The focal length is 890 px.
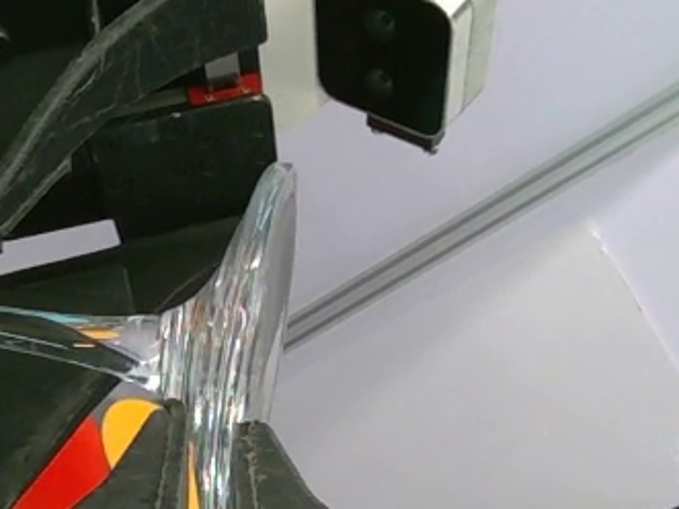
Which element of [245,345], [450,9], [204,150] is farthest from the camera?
[204,150]

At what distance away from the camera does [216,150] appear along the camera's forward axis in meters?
0.245

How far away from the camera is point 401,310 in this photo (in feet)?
3.661

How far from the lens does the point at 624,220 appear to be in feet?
3.375

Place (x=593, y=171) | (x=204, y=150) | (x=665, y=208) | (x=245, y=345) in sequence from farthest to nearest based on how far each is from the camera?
(x=593, y=171) → (x=665, y=208) → (x=204, y=150) → (x=245, y=345)

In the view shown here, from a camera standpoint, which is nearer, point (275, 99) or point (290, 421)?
point (275, 99)

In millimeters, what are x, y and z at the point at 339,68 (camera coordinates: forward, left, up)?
(252, 1, 51)

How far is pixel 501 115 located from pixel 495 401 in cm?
31.6

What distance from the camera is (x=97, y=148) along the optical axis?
0.765 ft

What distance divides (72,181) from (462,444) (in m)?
0.784

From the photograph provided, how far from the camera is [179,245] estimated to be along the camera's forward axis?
255mm

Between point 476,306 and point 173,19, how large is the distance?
2.947ft

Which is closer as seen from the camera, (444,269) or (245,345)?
(245,345)

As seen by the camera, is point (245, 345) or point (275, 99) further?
point (275, 99)

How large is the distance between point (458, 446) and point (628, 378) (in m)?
0.185

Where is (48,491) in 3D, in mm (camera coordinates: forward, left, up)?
(352, 121, -99)

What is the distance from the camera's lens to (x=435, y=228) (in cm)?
112.0

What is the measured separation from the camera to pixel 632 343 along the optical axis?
938 mm

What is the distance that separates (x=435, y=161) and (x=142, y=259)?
0.825m

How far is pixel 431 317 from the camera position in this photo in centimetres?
108.6

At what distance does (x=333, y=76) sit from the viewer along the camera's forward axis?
0.254 meters

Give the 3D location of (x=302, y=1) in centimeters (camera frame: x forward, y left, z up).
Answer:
(24.1, 1.0, 6.6)

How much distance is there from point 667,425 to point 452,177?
1.214 ft
